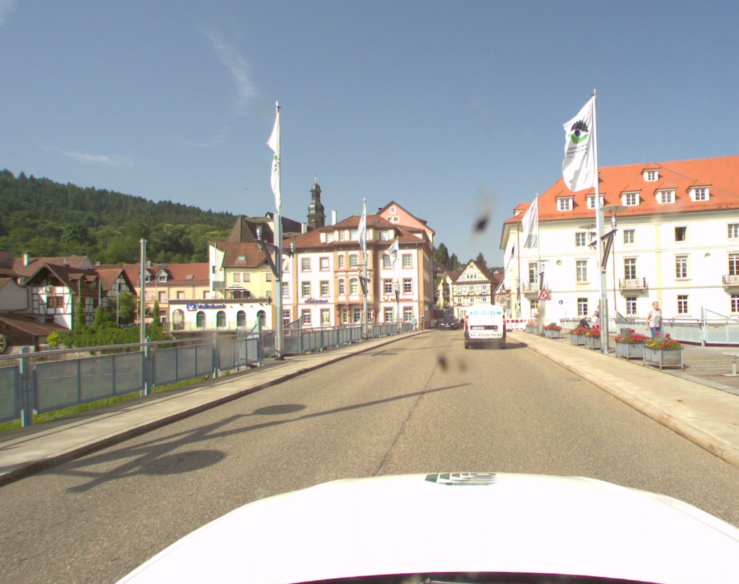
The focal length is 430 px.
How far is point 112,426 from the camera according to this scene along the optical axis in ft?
21.7

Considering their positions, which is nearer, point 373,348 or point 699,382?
point 699,382

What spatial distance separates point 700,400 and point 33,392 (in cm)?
984

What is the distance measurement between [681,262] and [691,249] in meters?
1.40

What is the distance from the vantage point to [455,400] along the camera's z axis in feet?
23.9

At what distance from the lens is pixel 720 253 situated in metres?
33.7

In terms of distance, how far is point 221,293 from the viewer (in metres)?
75.6

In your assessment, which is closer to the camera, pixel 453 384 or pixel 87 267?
pixel 453 384

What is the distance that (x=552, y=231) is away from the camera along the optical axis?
3985cm

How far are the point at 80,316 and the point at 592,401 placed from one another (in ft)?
221

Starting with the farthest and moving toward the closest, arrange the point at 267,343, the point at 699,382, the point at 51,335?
the point at 51,335
the point at 267,343
the point at 699,382

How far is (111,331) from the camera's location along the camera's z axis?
2386 inches

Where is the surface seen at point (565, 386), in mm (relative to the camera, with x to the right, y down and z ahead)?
(3935, 1868, 8007)

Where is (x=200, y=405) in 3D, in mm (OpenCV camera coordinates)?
(-2700, 1881, 7829)

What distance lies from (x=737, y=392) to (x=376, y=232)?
166 feet

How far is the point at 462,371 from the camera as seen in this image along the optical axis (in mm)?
10870

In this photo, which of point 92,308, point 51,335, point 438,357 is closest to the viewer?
point 438,357

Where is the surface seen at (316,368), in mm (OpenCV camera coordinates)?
(-1399, 2169, 12934)

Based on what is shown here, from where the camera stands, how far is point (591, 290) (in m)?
38.0

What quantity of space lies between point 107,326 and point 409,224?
40190mm

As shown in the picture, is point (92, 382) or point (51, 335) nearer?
point (92, 382)

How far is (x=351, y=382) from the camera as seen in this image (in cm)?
1004

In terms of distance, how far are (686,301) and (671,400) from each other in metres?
37.8
